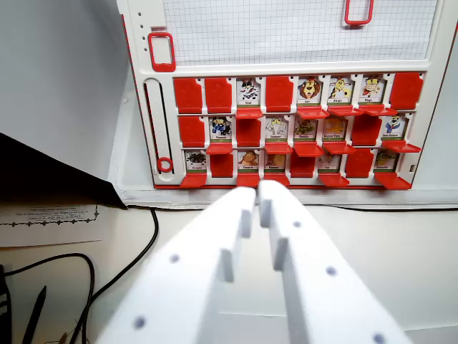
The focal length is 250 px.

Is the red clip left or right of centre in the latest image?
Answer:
left
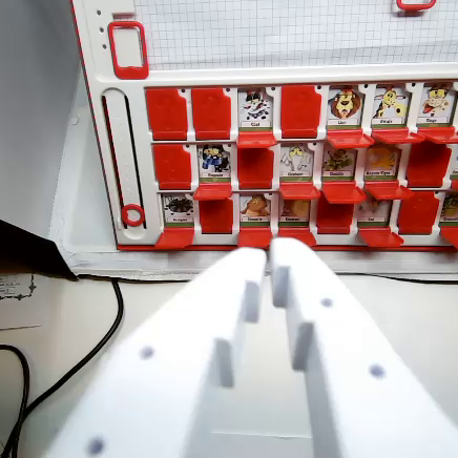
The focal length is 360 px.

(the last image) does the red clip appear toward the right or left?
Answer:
left
